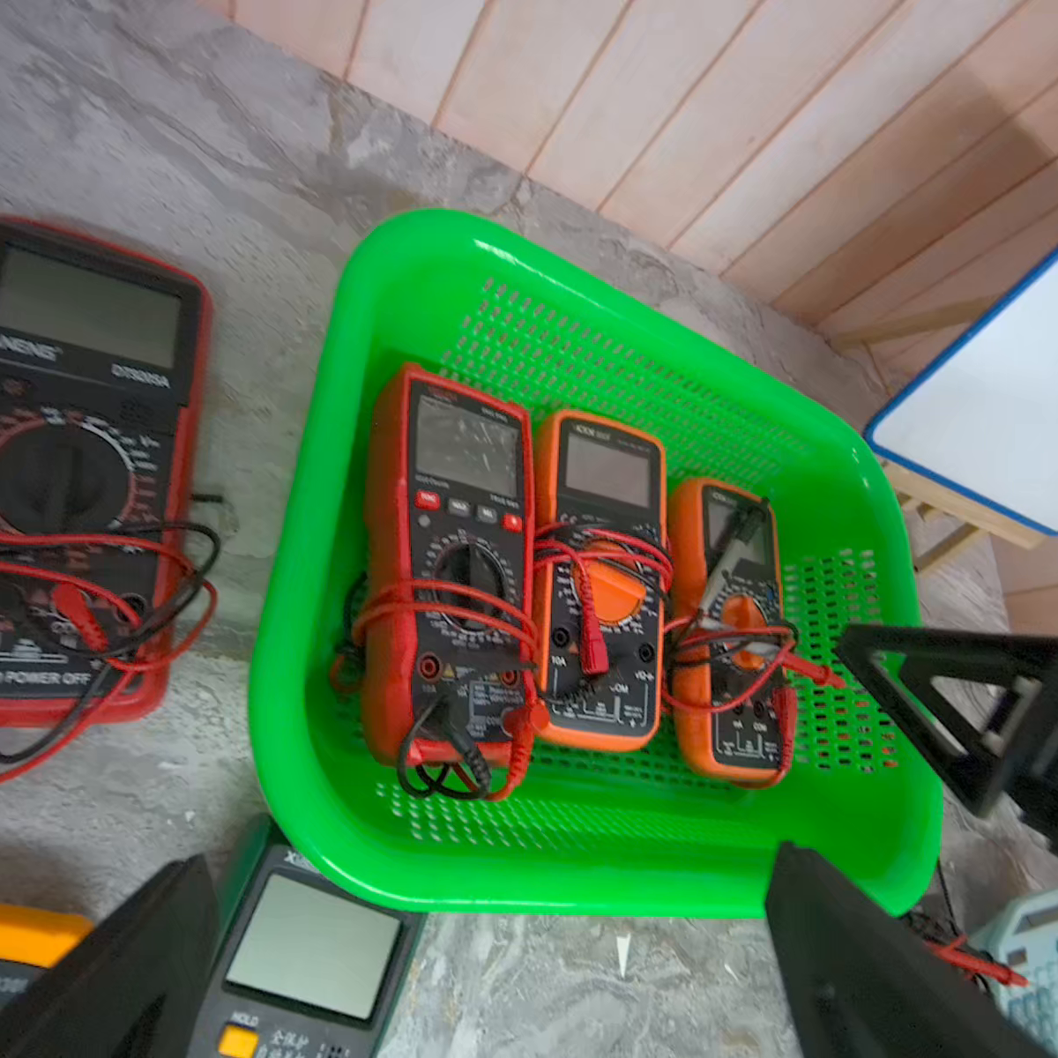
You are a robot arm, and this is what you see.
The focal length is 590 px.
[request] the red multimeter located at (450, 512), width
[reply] Around 7.4 centimeters.
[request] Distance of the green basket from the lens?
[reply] Around 26.1 centimeters.
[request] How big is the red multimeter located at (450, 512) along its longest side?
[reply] Around 16.4 centimeters.
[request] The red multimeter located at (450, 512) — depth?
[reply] Around 26.7 centimeters.
